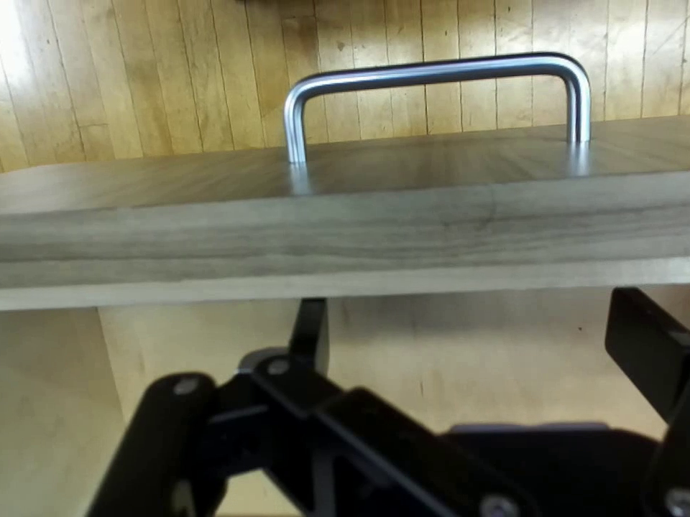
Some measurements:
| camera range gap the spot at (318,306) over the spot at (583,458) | 61 mm |
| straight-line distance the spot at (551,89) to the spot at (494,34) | 131 mm |
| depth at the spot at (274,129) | 938 mm |
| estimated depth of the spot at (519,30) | 832 mm |
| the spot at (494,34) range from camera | 839 mm |
